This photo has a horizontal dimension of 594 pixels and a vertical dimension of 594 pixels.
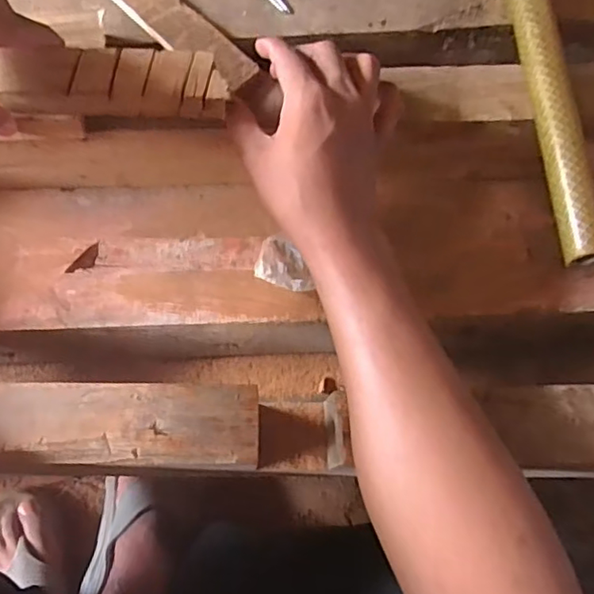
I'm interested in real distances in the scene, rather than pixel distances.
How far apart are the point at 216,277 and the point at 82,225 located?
12.4 centimetres

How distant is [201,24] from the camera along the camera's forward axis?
45.8cm

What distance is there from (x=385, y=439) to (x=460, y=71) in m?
0.295

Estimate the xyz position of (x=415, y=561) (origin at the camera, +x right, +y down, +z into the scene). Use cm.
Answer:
(6.2, 13.9, 31.3)

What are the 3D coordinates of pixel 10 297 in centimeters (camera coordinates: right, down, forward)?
(-21.9, 0.1, 43.6)

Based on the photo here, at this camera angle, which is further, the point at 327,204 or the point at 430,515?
the point at 327,204

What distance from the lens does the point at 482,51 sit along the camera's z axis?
50.4 cm

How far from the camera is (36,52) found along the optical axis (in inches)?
15.23

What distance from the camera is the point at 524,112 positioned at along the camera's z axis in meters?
0.458

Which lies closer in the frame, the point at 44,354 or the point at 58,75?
the point at 58,75

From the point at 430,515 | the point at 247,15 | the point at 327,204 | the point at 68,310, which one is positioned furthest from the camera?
the point at 247,15

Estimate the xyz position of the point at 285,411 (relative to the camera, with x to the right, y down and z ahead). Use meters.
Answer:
(-0.010, 0.087, 0.447)

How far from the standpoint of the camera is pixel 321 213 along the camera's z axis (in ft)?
1.222

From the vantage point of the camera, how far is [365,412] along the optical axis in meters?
0.342

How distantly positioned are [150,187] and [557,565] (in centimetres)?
39.9

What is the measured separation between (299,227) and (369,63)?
5.21 inches

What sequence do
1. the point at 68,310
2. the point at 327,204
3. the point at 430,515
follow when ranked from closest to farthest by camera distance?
the point at 430,515 → the point at 327,204 → the point at 68,310

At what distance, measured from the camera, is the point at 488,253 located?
1.635 feet

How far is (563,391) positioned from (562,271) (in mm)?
125

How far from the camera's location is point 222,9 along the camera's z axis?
474 mm

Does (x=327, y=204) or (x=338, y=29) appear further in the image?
(x=338, y=29)

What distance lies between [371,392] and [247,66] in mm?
262

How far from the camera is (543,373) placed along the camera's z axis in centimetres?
48.4
